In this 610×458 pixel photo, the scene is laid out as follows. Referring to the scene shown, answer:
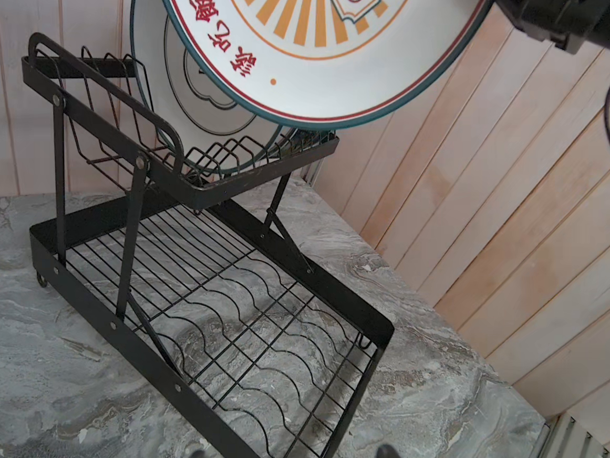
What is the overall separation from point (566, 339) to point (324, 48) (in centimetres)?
66.3

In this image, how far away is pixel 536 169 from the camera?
0.642 meters

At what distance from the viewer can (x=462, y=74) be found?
0.710 meters

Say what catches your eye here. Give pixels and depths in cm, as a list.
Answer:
- dish rack (147,357): 34.3 cm

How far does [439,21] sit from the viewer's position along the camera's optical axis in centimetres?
21.9

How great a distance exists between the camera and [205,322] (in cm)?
47.2

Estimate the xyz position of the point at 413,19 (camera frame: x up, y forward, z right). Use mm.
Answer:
(114, 224, 63)

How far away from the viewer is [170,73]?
34.0 cm

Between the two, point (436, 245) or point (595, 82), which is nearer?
point (595, 82)

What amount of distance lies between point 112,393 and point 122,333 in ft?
0.212

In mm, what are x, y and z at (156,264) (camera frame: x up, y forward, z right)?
(-52, 517, -224)

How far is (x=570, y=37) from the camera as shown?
166 mm

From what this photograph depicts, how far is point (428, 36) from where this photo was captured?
8.72 inches

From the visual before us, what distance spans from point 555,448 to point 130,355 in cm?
65.2

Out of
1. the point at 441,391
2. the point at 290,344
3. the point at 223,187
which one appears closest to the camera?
the point at 223,187

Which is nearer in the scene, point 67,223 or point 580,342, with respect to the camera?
point 67,223

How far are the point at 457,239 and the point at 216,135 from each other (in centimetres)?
56.5

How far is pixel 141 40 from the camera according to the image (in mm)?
337
